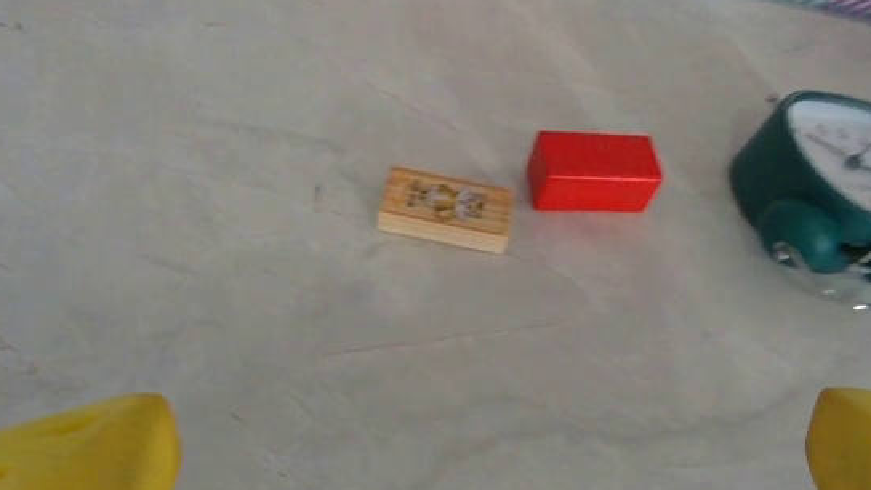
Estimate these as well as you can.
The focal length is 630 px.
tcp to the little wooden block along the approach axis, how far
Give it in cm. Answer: about 18.9cm
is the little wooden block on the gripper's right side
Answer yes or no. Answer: no
